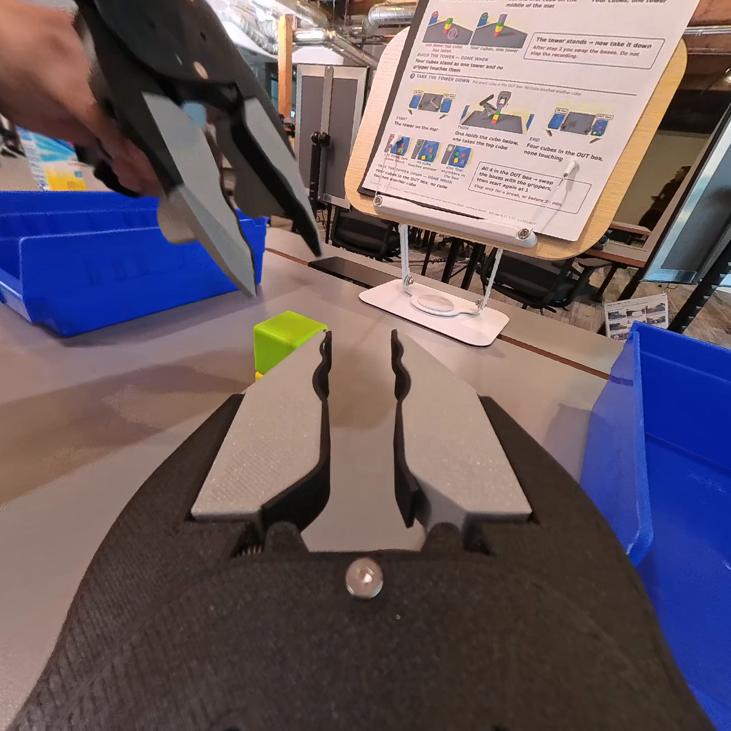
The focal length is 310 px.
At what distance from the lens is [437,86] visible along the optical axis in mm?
396

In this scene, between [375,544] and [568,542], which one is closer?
[568,542]

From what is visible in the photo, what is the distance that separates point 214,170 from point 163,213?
0.047 metres

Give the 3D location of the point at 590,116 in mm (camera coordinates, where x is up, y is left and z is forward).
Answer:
(268, -241, 337)

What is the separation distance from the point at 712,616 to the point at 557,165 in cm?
40.7

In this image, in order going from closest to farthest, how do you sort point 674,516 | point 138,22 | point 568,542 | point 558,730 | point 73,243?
point 558,730, point 568,542, point 138,22, point 674,516, point 73,243

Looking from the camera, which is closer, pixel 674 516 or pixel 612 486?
pixel 612 486

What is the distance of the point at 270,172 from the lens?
0.205m

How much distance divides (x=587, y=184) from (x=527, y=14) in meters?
0.209

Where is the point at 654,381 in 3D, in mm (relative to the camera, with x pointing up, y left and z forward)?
(-15, -281, 308)

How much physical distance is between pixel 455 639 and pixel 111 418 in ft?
0.955

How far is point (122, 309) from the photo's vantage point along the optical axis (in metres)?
0.346

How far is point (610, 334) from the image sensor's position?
1.966m

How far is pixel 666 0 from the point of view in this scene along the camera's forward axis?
308mm

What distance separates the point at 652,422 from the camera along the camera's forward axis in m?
0.319

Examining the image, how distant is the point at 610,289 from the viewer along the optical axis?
381.8cm

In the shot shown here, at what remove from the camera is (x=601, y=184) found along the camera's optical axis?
33.7cm

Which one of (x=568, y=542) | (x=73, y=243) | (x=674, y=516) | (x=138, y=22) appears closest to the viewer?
(x=568, y=542)

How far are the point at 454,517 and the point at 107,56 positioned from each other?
0.221 metres

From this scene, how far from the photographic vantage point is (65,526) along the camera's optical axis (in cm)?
17.7

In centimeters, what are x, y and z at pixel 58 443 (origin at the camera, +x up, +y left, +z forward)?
(-5.5, 21.6, 21.8)

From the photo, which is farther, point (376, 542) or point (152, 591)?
point (376, 542)

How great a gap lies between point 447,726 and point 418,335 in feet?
1.372
